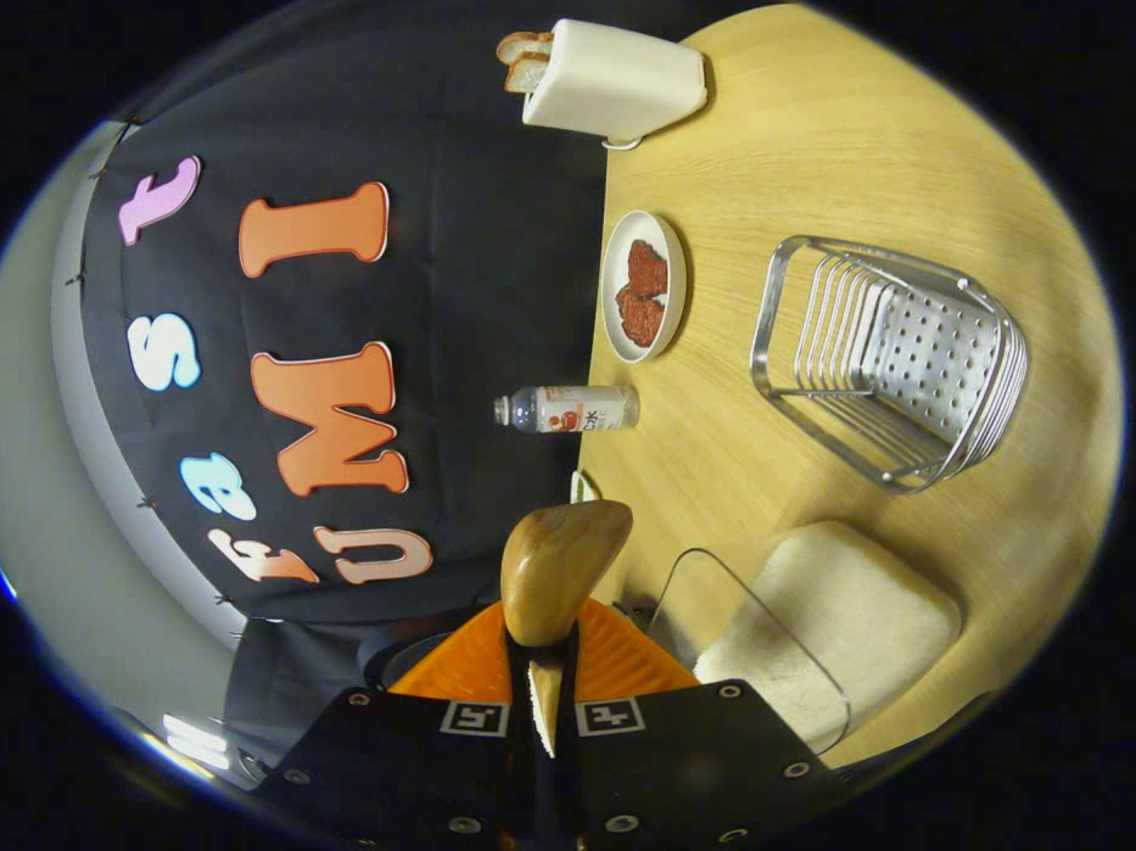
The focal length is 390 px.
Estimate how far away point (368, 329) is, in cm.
64.6
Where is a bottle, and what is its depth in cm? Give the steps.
Pixel: (542, 408)
Endpoints: (493, 409), (637, 409)
Size in pixels = 637 - 493 = 144 px
True size: about 18.8 cm
Depth = focal length * true size / size in pixels = 390 * 18.8 / 144 = 50.9 cm
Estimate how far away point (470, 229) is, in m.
0.582
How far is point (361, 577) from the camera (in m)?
1.015
